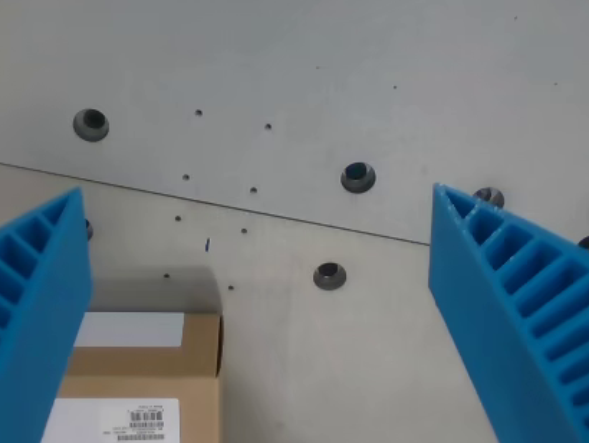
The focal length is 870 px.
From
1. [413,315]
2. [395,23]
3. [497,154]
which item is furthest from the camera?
[413,315]

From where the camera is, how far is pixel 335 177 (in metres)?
0.455

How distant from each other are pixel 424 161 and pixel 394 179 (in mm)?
18

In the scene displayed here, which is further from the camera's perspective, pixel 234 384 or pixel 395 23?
pixel 234 384

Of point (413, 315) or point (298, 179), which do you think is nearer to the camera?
point (298, 179)

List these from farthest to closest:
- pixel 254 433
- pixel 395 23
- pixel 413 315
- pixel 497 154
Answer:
pixel 254 433
pixel 413 315
pixel 497 154
pixel 395 23

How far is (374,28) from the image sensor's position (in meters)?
0.421

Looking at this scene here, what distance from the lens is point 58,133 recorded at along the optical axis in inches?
17.21

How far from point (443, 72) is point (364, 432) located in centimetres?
22.5

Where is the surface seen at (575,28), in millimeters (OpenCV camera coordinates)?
(135, -93, 425)

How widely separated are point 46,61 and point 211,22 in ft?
0.274

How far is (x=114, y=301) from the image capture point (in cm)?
48.2

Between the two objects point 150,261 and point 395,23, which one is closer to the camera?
point 395,23

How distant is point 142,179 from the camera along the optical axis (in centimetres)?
45.1

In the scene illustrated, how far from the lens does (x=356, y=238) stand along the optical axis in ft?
1.545

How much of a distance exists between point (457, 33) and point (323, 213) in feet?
0.375

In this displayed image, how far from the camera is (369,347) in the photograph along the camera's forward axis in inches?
19.79

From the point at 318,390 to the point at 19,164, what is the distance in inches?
8.43

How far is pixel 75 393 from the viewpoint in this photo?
0.433 metres

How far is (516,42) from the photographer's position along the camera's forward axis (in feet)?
1.401

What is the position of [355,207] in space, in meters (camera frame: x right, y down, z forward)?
(0.032, -0.007, 0.463)

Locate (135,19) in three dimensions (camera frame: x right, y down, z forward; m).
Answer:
(-0.076, -0.097, 0.413)

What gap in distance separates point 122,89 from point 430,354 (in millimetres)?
230
